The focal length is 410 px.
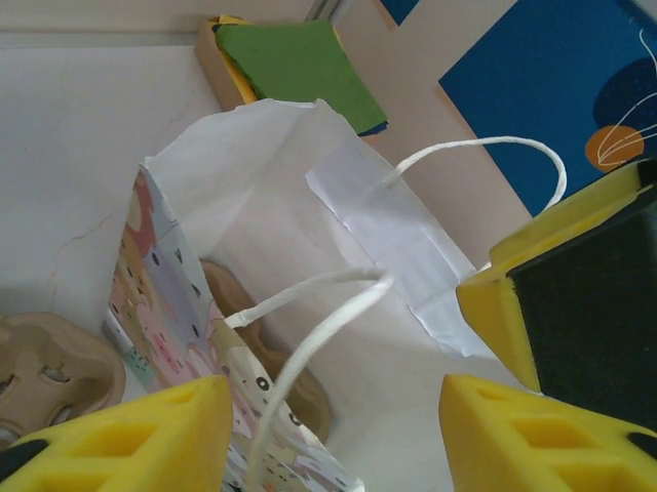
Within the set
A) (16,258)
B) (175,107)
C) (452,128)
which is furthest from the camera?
(452,128)

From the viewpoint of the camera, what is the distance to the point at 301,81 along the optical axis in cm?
55.7

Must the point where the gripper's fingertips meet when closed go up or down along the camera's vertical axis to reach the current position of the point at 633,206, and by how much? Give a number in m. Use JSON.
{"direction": "up", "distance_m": 0.044}

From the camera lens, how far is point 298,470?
18.1 cm

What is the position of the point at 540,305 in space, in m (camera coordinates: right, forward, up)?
(0.055, 0.104, -0.016)

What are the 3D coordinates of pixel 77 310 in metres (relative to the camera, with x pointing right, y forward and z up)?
(-0.223, 0.354, -0.057)

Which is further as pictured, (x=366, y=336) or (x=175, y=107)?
(x=175, y=107)

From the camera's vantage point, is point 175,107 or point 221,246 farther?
point 175,107

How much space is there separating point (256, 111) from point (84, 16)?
43.1 centimetres

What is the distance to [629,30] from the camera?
0.457 meters

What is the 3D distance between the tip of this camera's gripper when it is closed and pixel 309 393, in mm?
311

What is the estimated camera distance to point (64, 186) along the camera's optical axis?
0.393 meters

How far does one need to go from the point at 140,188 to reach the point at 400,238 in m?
0.151

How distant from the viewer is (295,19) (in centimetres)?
70.2

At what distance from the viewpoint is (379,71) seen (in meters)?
0.687

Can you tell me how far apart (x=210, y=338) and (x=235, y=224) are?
191 millimetres

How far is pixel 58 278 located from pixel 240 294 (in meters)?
0.161

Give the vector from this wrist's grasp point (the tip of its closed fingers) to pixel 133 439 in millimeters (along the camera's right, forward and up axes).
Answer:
(-37, -21, 0)

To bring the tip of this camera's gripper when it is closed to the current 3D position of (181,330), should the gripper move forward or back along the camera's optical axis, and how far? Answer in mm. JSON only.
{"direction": "forward", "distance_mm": 96}

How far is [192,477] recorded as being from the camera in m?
0.071

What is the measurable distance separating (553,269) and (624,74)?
0.518 meters

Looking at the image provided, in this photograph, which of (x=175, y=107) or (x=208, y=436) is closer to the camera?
(x=208, y=436)

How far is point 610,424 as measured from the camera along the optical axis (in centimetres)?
6.6

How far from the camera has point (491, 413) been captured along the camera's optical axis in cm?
7.1

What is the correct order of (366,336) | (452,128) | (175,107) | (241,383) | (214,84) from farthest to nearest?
(452,128) → (214,84) → (175,107) → (366,336) → (241,383)

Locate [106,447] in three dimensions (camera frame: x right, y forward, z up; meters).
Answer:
(-0.039, 0.070, -0.035)

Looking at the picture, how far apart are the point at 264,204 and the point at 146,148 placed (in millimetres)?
237
